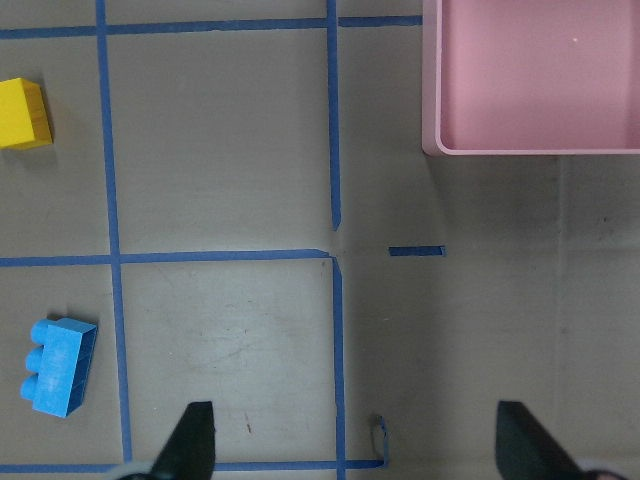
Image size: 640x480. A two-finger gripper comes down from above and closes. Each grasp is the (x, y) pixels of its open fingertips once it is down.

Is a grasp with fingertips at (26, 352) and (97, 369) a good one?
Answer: Yes

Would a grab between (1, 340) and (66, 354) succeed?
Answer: No

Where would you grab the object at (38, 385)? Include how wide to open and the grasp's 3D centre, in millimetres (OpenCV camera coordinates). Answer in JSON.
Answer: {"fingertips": [[20, 365], [100, 372]], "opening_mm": 90, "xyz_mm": [-288, 140, 508]}

